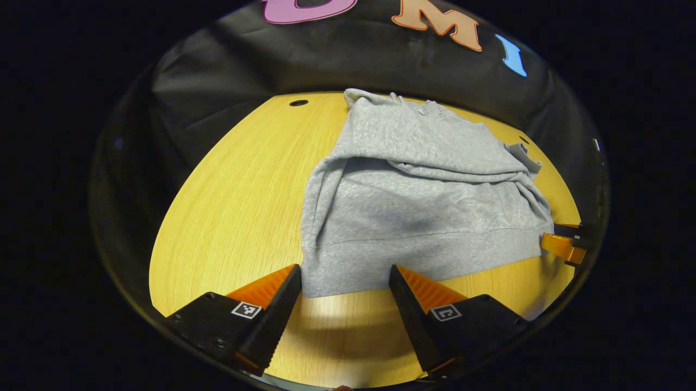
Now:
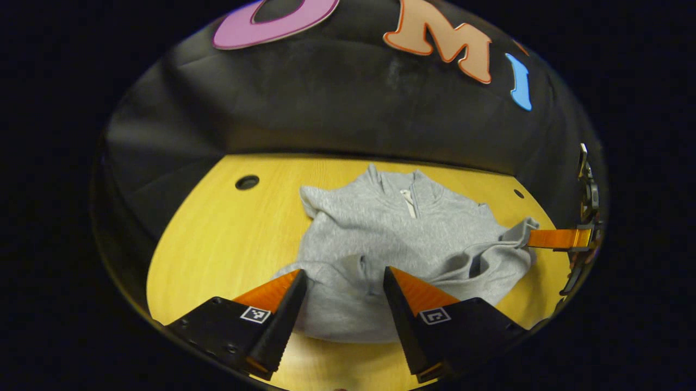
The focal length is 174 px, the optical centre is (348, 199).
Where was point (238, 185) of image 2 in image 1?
[294, 106]
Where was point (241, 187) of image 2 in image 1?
[297, 106]
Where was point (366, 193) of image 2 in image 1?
[389, 107]
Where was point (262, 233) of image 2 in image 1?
[319, 120]
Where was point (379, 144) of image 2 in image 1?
[398, 85]
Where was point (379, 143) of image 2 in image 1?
[398, 85]
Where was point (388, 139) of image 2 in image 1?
[404, 82]
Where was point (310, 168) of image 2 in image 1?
hidden
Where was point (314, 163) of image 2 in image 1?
hidden
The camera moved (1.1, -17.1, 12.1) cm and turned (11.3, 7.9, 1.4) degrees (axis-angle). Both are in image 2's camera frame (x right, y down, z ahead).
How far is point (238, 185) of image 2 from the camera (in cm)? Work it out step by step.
In image 1: (294, 106)
Lens distortion: too large to triangulate
Depth ≈ 29.2 cm
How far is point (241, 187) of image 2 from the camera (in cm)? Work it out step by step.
In image 1: (297, 106)
Lens distortion: too large to triangulate
Depth ≈ 29.0 cm
